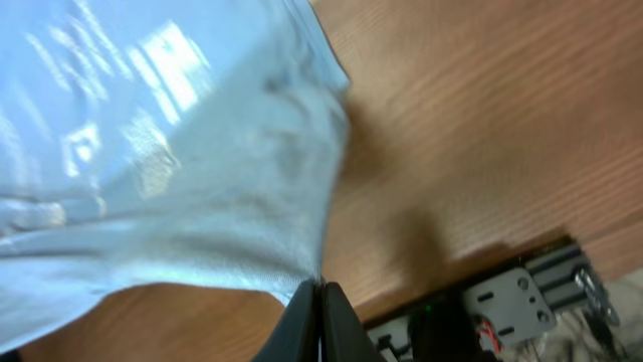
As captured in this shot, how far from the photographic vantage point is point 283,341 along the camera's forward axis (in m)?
0.061

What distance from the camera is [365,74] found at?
323 millimetres

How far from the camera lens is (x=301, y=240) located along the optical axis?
36.2cm

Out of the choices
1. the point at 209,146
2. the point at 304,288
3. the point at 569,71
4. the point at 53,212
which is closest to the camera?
the point at 304,288

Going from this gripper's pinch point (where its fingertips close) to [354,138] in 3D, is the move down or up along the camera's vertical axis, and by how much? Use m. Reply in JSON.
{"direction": "up", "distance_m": 0.077}

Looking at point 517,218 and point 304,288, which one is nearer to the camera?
point 304,288

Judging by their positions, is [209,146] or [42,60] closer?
[209,146]

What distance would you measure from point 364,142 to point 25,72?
1.436 feet

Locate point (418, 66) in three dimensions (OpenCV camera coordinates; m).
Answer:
(0.096, -0.108, 0.311)

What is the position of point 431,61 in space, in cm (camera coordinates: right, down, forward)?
(10.7, -11.1, 30.7)

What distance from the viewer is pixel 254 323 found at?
0.408 meters

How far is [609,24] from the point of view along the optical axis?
0.272 m

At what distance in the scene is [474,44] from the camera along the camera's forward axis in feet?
0.974

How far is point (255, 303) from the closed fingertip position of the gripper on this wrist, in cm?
33.8

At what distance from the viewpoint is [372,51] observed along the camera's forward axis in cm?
31.7

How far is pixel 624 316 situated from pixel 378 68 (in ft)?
1.088

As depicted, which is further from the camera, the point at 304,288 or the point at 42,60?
the point at 42,60

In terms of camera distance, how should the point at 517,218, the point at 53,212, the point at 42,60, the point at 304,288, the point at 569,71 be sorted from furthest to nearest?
the point at 53,212, the point at 42,60, the point at 517,218, the point at 569,71, the point at 304,288

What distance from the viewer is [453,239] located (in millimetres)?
334

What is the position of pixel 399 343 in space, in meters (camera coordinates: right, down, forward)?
(0.061, 0.124, 0.245)

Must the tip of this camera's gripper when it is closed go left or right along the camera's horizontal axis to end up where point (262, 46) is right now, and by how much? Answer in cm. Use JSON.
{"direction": "left", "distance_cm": 5.8}

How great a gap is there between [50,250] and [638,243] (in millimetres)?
690

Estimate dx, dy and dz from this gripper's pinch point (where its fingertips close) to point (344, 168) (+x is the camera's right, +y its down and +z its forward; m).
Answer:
(0.027, -0.047, 0.251)

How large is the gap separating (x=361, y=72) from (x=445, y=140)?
106mm

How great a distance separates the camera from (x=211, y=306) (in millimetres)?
417

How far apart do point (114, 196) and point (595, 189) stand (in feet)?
1.749

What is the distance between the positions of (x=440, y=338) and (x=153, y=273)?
344mm
